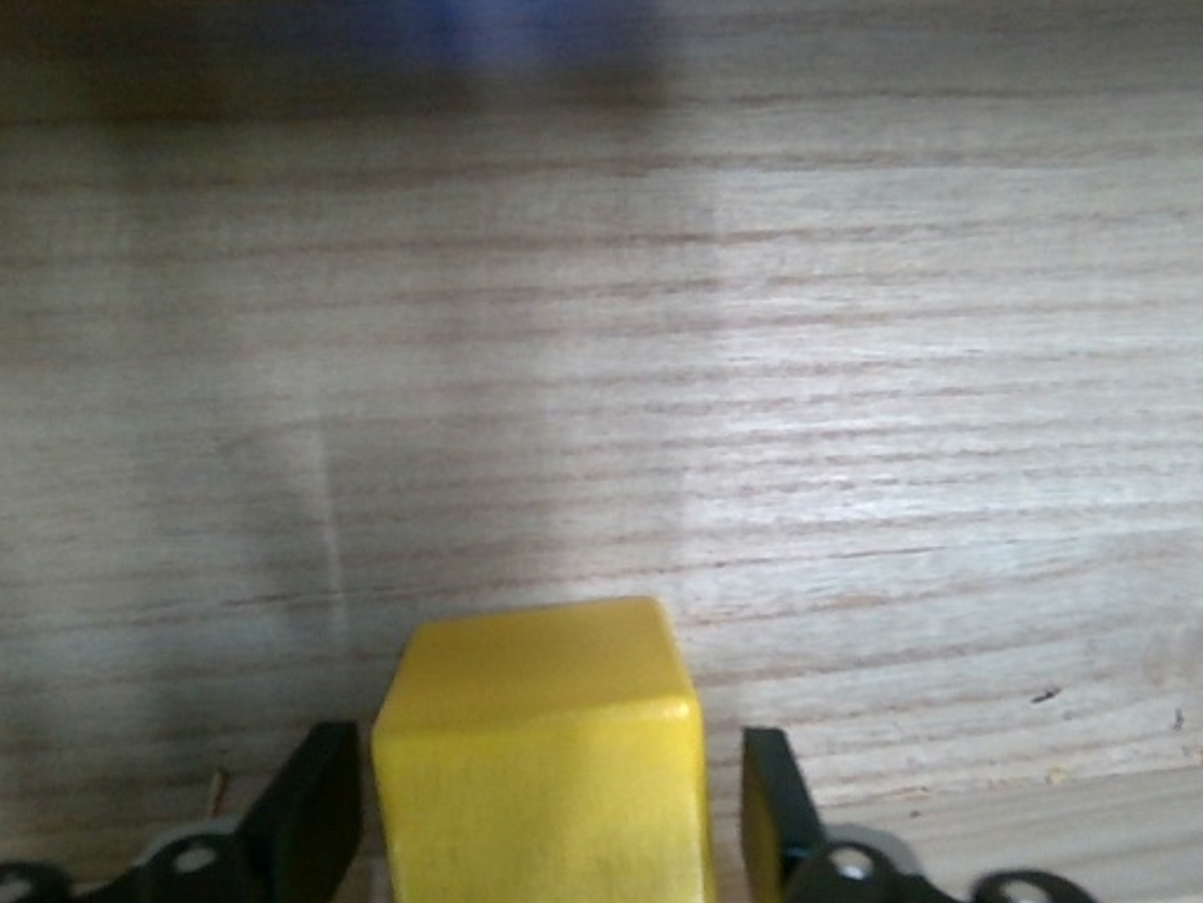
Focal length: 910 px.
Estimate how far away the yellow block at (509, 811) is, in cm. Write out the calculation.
True size ≈ 4.7 cm
Opposite edges: (385, 827), (704, 787)
Apparent size = sqrt((704 - 385)^2 + (827 - 787)^2) = 321 px
Depth = focal length * true size / apparent size = 910 * 4.7 / 321 = 13.3 cm
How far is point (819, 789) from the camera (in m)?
0.191
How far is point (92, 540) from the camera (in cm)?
17.5
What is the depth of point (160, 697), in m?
0.180
